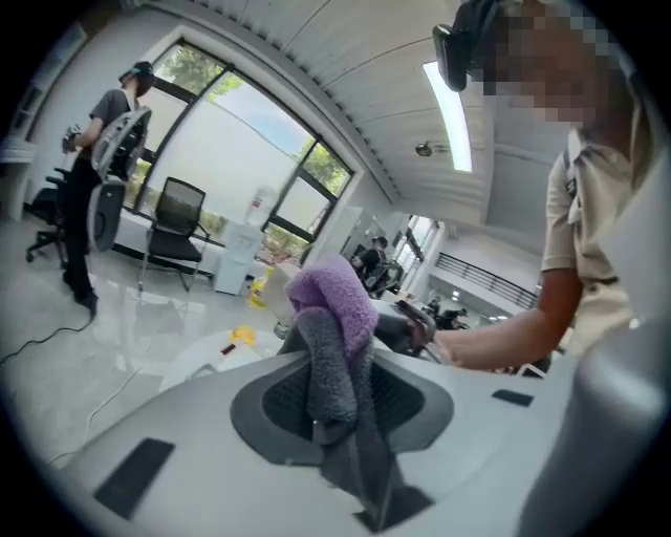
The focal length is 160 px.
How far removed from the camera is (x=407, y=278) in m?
6.73

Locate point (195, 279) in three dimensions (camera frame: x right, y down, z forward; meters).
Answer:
(-1.703, 0.121, 1.532)

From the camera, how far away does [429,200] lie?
9.284 feet

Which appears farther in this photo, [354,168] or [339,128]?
[354,168]

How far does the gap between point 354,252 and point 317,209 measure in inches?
40.62

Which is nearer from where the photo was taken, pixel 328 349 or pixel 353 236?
pixel 328 349

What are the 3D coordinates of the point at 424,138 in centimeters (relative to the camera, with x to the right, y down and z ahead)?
(115.9, -173.2, 157.2)

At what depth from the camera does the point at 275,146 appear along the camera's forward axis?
6.031ft

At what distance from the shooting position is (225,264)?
1589mm

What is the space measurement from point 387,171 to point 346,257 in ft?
6.25

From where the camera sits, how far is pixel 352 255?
2626 mm

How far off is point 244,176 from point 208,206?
0.63m

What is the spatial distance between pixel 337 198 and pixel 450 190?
2.04 metres

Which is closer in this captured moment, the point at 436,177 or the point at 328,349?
the point at 328,349

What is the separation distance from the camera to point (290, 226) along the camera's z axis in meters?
2.53

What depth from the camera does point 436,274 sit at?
7.12 m

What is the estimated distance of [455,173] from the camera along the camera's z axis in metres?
1.79

